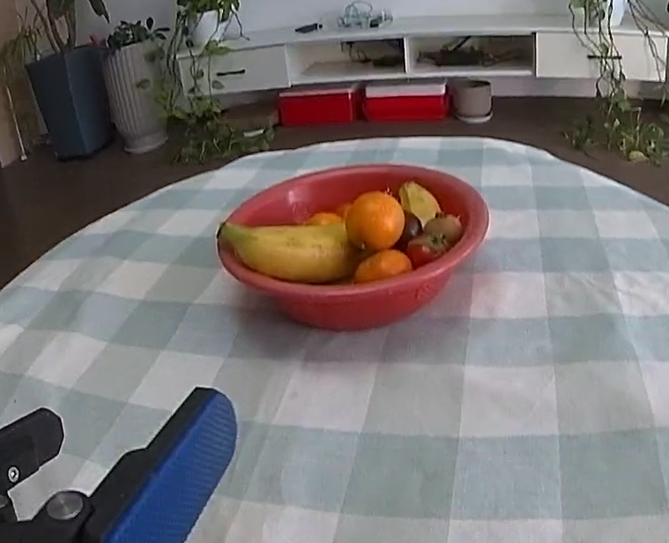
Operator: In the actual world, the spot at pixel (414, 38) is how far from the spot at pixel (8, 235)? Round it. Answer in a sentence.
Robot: distance from the spot at pixel (414, 38) to the spot at pixel (8, 235) is roughly 73 inches
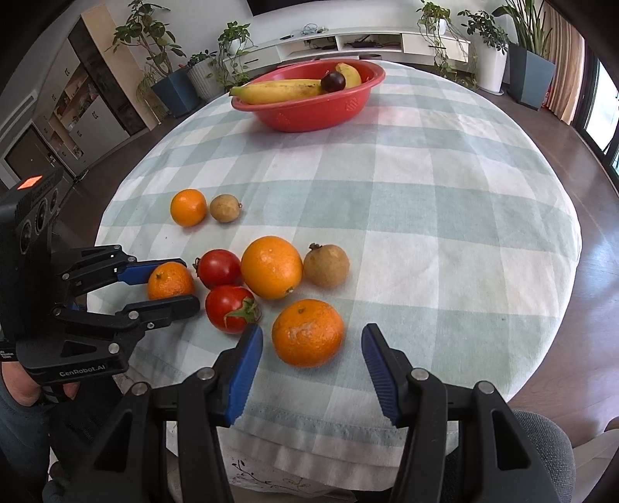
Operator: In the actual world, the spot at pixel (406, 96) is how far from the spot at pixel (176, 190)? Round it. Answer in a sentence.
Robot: distance from the spot at pixel (406, 96) to the spot at pixel (176, 190) is roughly 14 inches
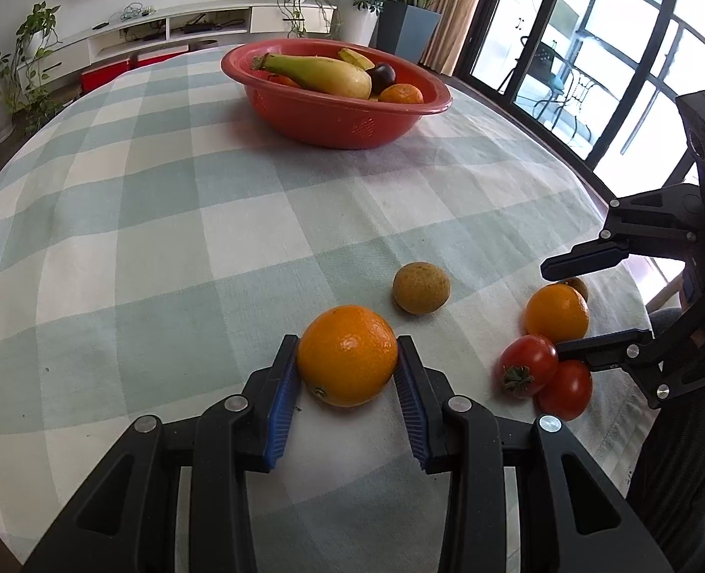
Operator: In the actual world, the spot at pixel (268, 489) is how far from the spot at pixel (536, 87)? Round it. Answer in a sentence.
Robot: distance from the spot at pixel (268, 489) to the spot at pixel (536, 87) is roughly 107 inches
